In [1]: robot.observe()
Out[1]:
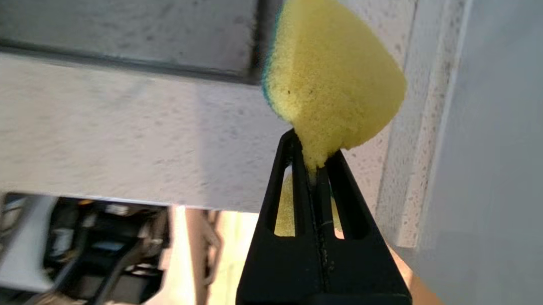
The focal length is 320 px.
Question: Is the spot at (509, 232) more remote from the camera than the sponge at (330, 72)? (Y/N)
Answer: Y.

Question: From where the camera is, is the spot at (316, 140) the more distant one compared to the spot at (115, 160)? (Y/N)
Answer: N.

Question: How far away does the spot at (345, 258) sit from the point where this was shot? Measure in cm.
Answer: 7.6

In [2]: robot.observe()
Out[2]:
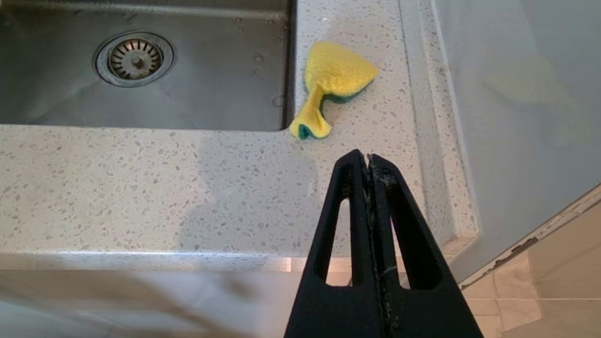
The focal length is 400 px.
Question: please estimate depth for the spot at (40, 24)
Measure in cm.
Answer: 67.6

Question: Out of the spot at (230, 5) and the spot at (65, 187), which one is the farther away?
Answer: spot at (230, 5)

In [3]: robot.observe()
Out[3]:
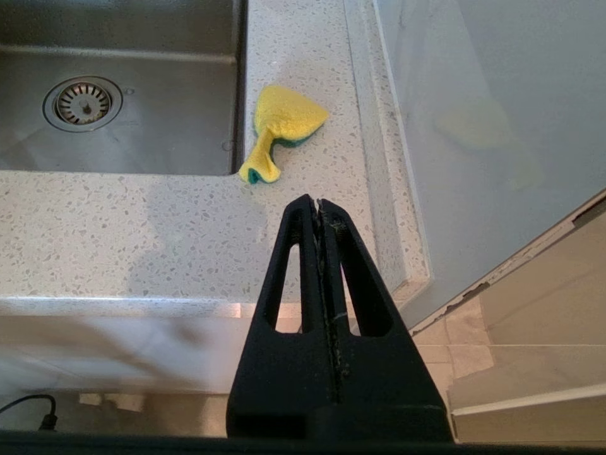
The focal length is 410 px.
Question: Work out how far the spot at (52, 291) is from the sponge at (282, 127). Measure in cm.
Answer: 20.4

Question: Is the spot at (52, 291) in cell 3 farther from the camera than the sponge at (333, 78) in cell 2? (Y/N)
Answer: N.

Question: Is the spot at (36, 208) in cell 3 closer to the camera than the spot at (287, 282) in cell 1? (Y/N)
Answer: N.

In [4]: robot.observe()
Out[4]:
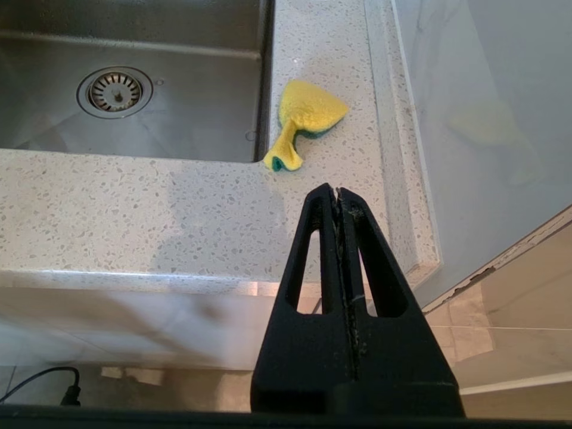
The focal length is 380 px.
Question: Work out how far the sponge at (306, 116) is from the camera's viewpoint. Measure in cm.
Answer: 32.7

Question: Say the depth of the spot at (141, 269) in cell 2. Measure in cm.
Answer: 30.3

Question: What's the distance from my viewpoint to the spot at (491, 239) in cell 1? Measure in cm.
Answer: 17.8

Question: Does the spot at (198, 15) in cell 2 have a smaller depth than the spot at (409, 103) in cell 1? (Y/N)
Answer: N.

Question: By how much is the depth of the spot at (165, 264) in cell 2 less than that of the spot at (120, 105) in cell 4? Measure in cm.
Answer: 32.7

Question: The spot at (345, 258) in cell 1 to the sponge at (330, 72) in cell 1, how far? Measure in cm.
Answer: 6.1

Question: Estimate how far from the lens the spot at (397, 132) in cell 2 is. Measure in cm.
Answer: 32.9

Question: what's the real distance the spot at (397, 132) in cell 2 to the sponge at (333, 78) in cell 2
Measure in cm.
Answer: 6.8

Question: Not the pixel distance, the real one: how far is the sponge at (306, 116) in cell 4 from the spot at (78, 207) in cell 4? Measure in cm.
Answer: 19.4

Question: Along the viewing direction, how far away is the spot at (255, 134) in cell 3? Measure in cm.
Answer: 33.8

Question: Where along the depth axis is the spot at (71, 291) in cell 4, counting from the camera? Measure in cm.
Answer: 31.1

